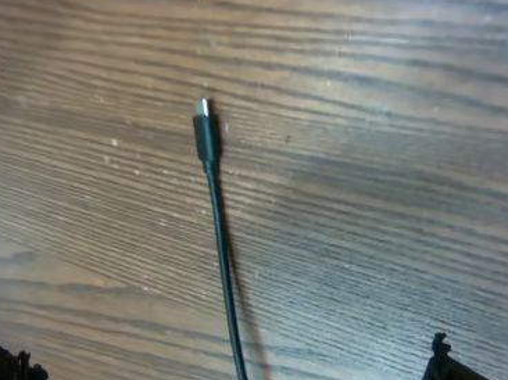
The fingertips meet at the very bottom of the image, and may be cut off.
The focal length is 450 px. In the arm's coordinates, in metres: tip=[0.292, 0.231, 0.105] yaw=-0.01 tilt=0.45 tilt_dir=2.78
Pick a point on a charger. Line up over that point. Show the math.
Charger: pixel (206, 131)
Spot straight below the gripper: (337, 228)
Gap right in the image ≈ -0.059 m
Gap up in the image ≈ 0.039 m
Image right, in the arm's axes = (cos(yaw), sin(yaw)) = (cos(-0.01), sin(-0.01)) = (1.000, -0.010)
Image up, in the arm's axes = (-sin(yaw), cos(yaw)) = (0.010, 1.000)
Move = gap right × image right + gap up × image up = -0.059 × (1.000, -0.010) + 0.039 × (0.010, 1.000) = (-0.059, 0.040) m
Target = tip + move = (0.292, 0.231) + (-0.059, 0.040) = (0.233, 0.271) m
Distance to move = √((-0.059)² + 0.040²) = 0.071 m
Lined up before the move (within 0.02 m)? 0.071 ≥ 0.02, so no
